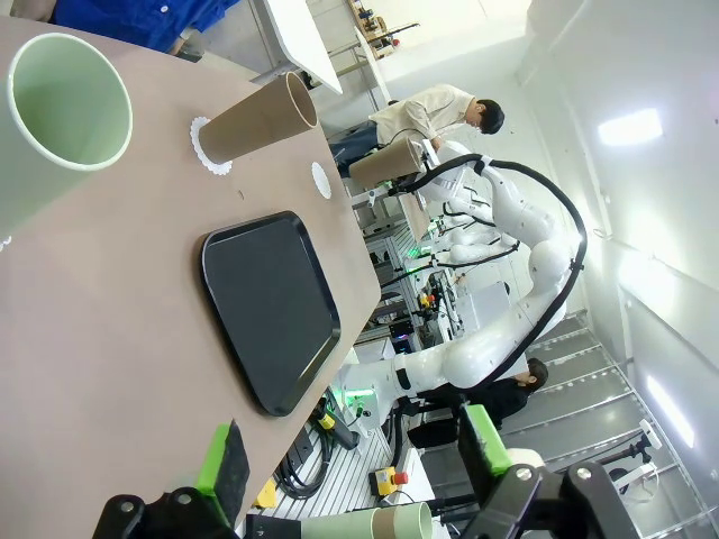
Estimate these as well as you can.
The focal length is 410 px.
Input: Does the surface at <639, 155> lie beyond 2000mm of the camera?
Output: yes
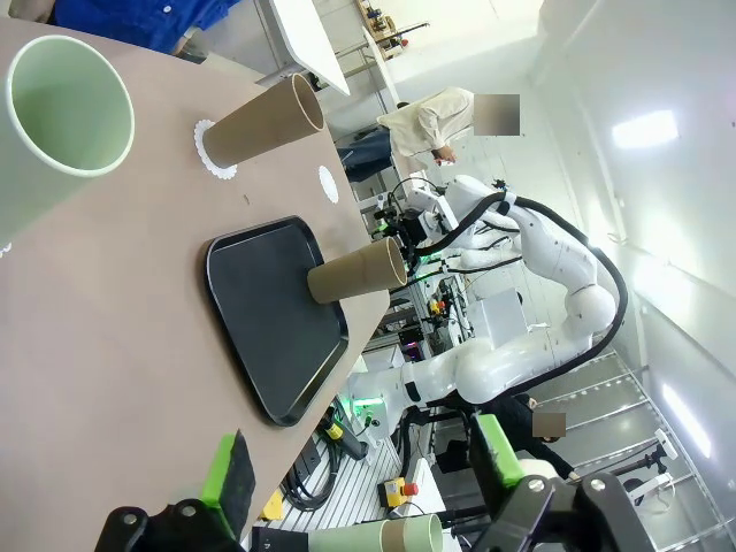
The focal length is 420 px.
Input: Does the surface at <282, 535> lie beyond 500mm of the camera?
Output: yes
